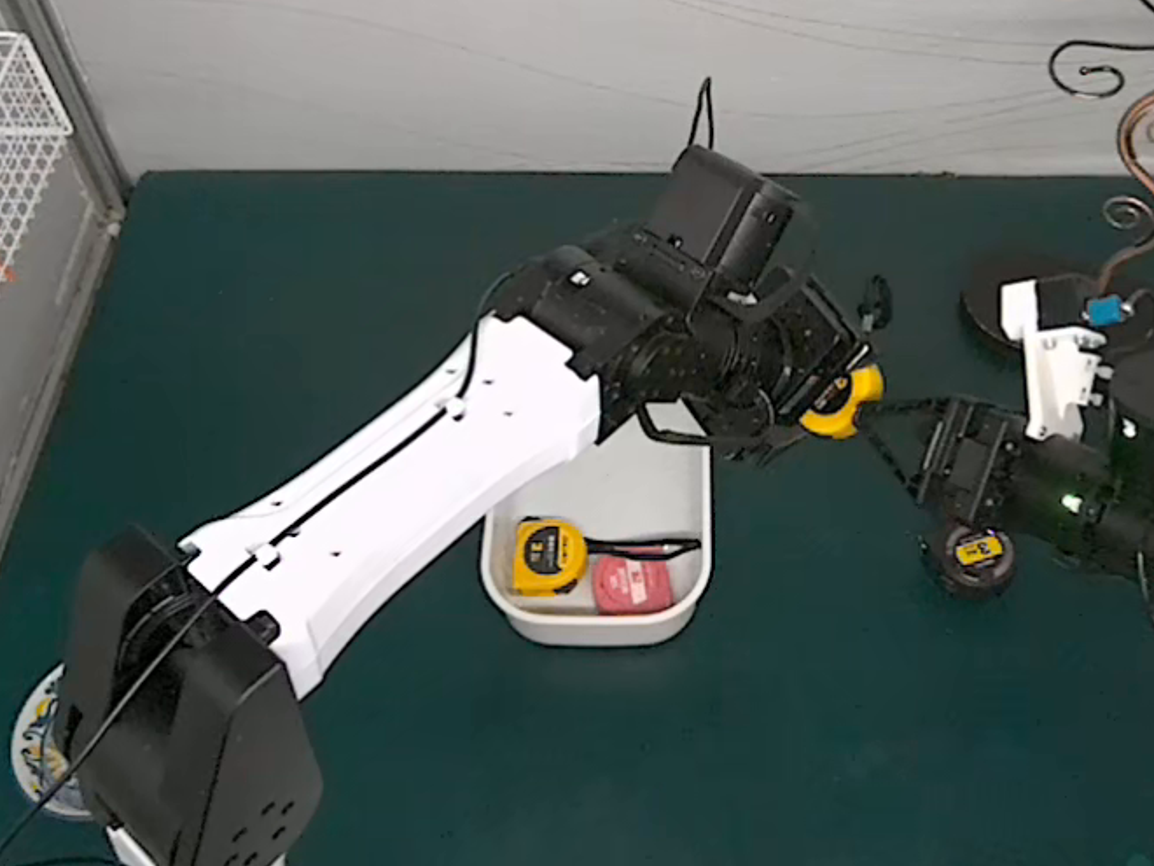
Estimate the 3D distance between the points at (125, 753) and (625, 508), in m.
0.535
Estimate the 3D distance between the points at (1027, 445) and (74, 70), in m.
0.894
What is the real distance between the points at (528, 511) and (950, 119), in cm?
55.9
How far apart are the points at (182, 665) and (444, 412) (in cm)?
14.5
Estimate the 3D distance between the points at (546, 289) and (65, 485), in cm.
62.5
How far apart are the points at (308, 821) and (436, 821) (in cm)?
38.9
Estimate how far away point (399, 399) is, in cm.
53.9
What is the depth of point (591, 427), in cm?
57.2
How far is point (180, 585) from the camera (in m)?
0.478
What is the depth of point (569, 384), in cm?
55.4
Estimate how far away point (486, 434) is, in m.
0.531
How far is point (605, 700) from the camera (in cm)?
91.6
